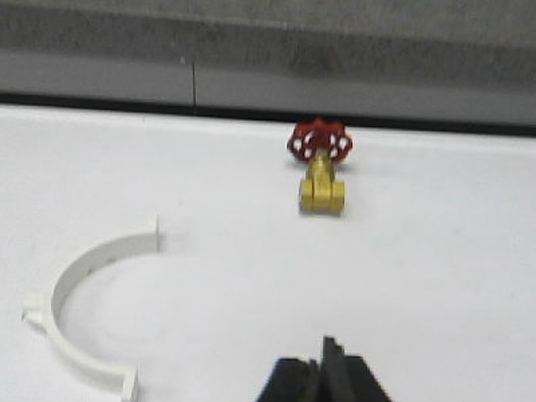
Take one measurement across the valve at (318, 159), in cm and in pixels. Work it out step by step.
Physical size ≈ 7.4 cm
Endpoints: (316, 212), (321, 119)
Size in pixels = √((321 − 316)² + (212 − 119)²) = 93 px
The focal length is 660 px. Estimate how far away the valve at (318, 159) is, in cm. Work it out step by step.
Depth = focal length × physical size ÷ size in pixels = 660 × 7.4 ÷ 93 = 52.5 cm
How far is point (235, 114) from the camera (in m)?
0.591
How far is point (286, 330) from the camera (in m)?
0.418
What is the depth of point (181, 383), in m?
0.384
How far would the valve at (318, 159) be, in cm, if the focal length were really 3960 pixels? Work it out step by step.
Depth = focal length × physical size ÷ size in pixels = 3960 × 7.4 ÷ 93 = 315.1 cm
